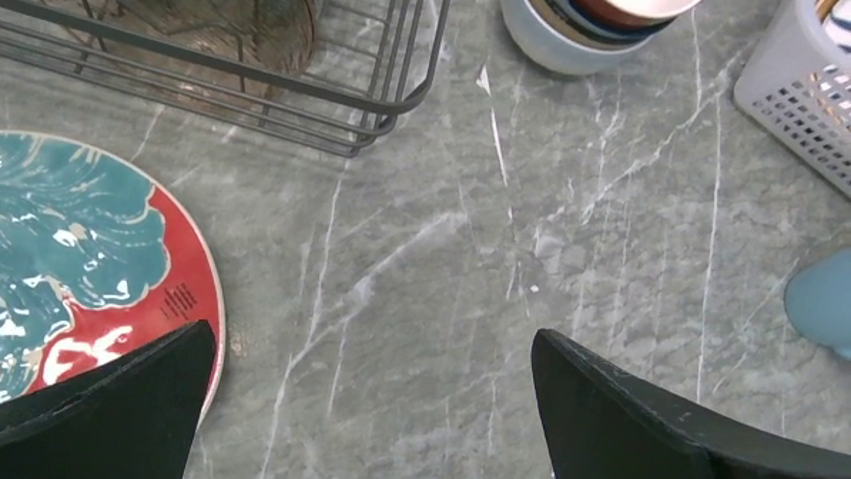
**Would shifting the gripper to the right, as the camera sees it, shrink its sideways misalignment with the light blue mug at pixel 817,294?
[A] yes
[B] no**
A

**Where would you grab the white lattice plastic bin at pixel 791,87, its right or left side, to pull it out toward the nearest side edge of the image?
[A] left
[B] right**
B

